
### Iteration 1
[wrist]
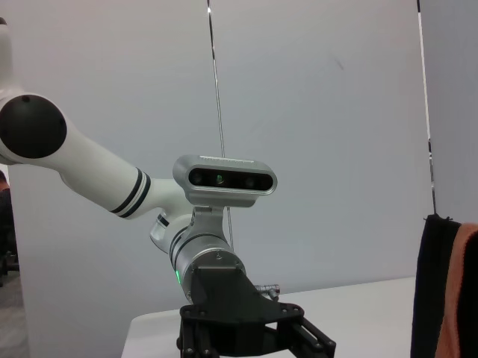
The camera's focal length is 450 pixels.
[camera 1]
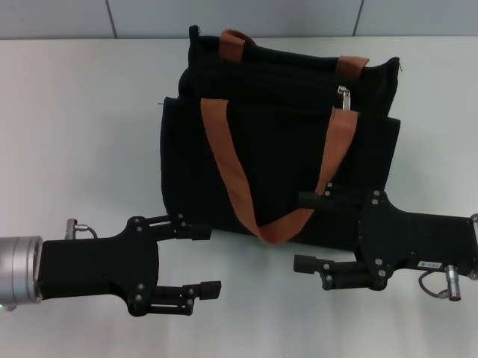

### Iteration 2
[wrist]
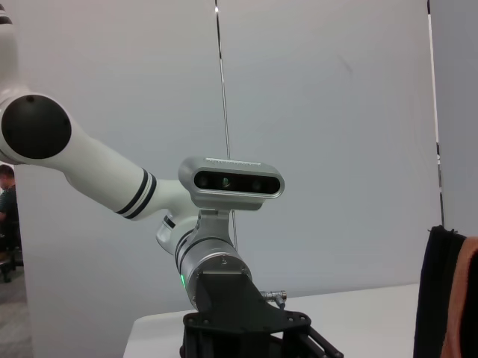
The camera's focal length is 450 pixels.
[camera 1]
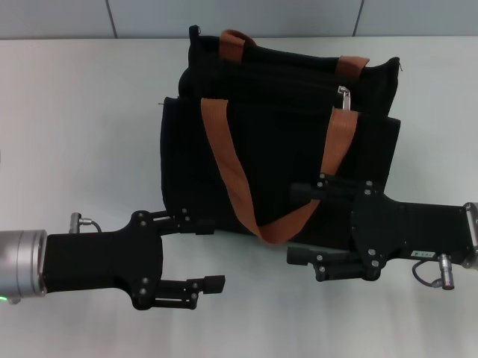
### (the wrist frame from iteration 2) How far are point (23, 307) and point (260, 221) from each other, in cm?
306.5 cm

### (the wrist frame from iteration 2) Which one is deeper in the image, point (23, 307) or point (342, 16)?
point (23, 307)

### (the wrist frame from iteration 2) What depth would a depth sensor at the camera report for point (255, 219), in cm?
87.6 cm

